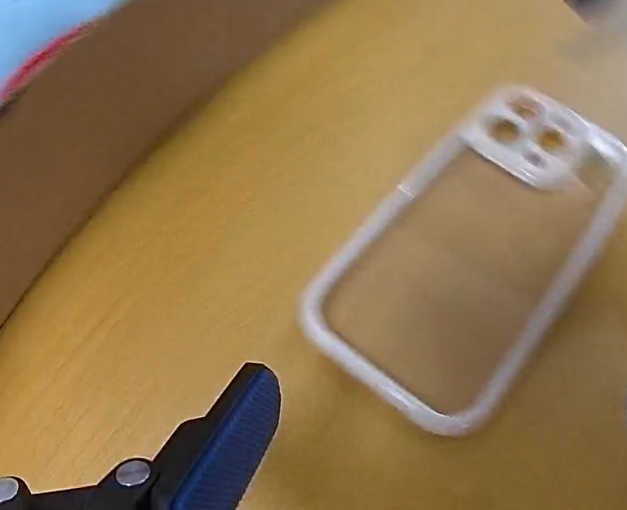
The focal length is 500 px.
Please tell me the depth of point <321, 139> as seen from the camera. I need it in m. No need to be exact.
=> 0.23 metres
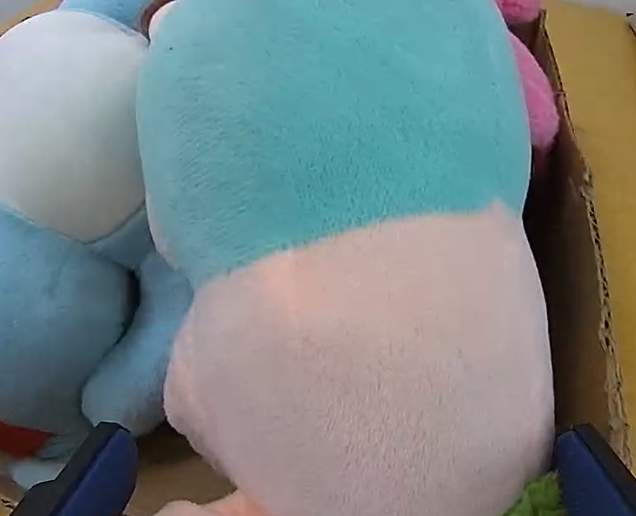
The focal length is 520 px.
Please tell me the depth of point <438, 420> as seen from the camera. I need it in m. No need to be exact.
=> 0.11 metres
